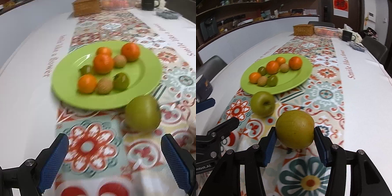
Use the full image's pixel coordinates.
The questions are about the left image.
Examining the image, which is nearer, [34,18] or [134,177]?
[134,177]

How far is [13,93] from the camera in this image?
29.9 cm

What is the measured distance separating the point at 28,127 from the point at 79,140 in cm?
10.4

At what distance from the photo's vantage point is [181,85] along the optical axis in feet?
0.739

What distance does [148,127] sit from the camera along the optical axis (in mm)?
153

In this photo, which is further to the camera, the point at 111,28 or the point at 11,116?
the point at 111,28

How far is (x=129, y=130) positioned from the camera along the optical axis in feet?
0.609

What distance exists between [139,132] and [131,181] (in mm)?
70

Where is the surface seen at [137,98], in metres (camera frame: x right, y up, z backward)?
(0.049, 0.000, -0.162)

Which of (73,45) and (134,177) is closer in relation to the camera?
(134,177)

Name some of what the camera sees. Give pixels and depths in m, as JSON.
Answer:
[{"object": "lime-green plate", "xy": [138, 81], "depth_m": 0.235}, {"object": "pink-rimmed dish", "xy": [117, 2], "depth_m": 0.689}, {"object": "black mug", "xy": [148, 3], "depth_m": 0.632}, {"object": "green apple", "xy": [142, 113], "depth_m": 0.151}, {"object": "wicker box", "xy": [86, 7], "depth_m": 0.674}]

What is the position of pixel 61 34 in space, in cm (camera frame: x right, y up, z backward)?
(-16.2, 26.4, -51.6)

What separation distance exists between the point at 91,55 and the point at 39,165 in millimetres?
288

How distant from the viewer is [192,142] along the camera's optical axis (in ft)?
0.491

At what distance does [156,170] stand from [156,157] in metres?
0.017

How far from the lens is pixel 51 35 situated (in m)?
0.536

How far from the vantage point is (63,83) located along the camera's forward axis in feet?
0.837

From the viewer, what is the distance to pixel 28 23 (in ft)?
4.659
